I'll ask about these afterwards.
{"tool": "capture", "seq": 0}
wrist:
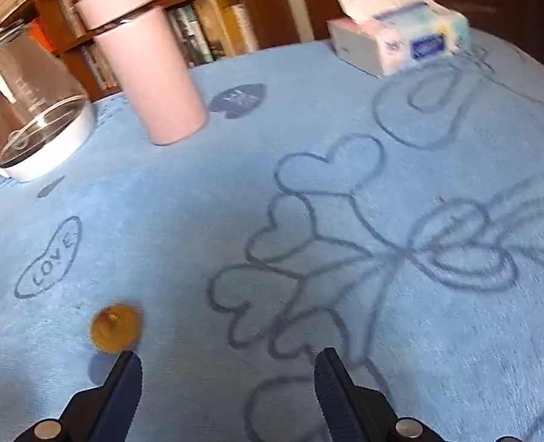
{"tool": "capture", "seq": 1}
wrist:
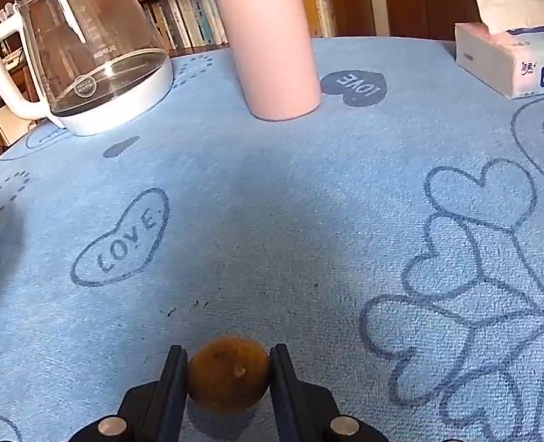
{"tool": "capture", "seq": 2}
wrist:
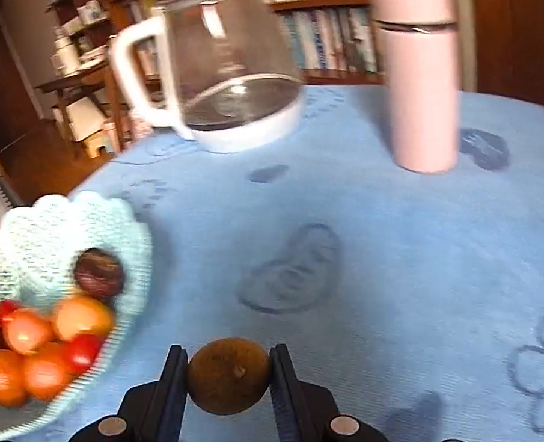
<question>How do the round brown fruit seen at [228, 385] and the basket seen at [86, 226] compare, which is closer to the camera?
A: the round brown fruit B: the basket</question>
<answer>A</answer>
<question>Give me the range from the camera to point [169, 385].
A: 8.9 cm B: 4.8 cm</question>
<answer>A</answer>
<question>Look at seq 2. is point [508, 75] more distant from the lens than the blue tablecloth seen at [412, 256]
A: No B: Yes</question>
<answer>B</answer>
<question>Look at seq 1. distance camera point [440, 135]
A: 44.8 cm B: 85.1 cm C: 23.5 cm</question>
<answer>C</answer>
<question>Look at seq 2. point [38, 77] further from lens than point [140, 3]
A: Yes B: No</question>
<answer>A</answer>
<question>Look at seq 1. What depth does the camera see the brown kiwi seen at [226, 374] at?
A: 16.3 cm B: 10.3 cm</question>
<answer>B</answer>
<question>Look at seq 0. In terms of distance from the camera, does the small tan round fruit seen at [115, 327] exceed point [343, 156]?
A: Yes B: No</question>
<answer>B</answer>
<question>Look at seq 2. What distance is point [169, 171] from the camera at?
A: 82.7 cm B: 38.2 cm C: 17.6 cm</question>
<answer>B</answer>
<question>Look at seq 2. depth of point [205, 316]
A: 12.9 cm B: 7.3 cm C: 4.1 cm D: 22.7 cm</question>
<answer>D</answer>
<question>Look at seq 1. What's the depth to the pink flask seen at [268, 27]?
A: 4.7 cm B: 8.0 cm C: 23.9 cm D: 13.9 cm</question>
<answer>C</answer>
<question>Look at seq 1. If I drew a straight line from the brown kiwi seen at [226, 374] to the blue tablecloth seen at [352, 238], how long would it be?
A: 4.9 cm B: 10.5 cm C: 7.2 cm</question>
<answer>B</answer>
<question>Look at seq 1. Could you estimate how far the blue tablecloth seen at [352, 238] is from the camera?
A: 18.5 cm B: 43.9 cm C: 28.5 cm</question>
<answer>A</answer>
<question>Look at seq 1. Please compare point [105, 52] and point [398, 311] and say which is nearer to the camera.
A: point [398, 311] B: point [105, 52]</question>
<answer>A</answer>
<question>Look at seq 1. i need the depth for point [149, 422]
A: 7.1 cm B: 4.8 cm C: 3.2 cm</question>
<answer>A</answer>
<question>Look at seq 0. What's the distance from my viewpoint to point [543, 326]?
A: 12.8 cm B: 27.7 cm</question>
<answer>A</answer>
